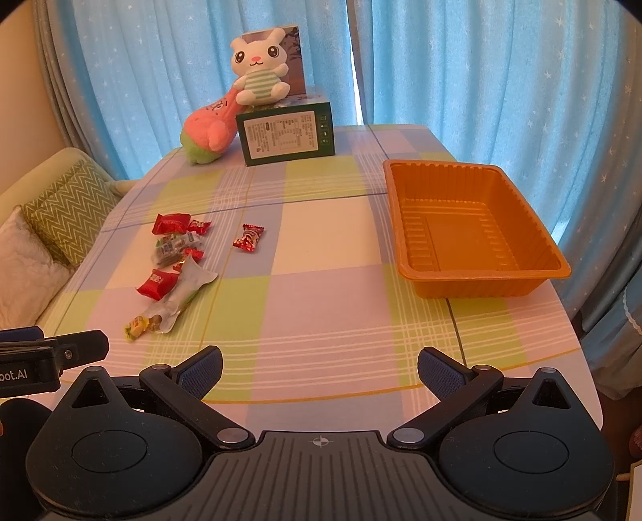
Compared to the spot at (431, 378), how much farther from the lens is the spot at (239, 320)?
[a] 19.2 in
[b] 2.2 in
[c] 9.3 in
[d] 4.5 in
c

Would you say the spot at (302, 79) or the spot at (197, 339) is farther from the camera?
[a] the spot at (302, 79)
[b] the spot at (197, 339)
a

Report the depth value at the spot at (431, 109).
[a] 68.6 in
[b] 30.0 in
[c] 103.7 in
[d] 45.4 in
b

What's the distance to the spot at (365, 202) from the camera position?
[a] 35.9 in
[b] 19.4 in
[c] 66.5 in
b

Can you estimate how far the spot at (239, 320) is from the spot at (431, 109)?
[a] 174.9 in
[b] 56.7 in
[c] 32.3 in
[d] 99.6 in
c

